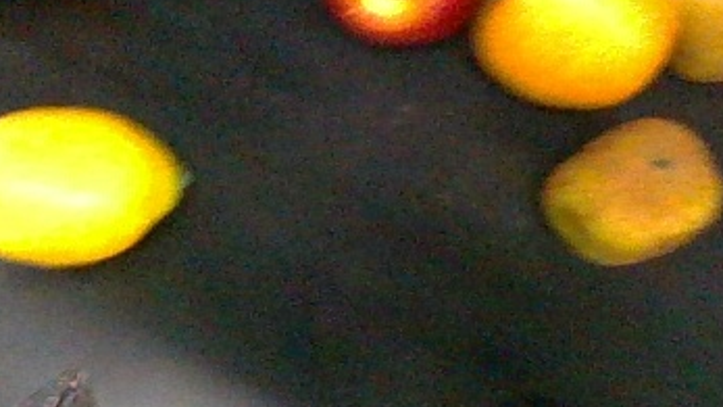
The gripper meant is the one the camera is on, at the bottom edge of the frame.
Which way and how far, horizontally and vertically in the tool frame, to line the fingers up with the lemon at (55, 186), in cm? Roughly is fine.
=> 12 centimeters to the left / 7 centimeters down
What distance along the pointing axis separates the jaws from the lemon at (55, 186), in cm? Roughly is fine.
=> 18 centimeters
